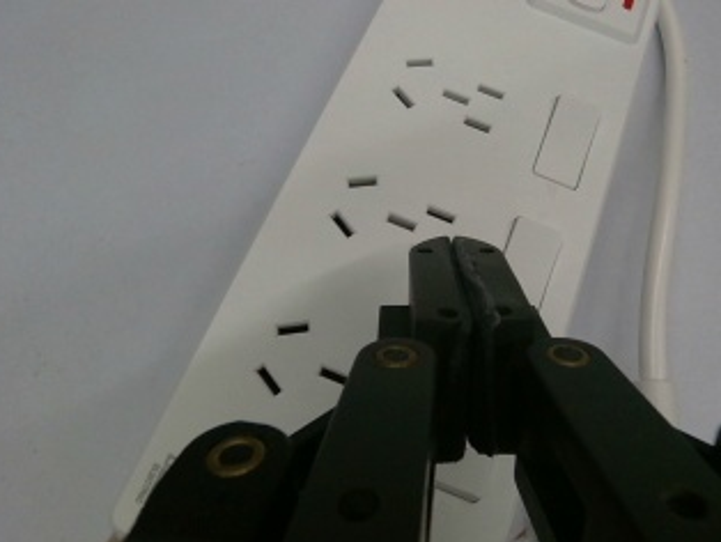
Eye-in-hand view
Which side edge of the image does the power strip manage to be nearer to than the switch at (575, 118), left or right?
Left
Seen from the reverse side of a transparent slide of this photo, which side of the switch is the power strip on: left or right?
Right
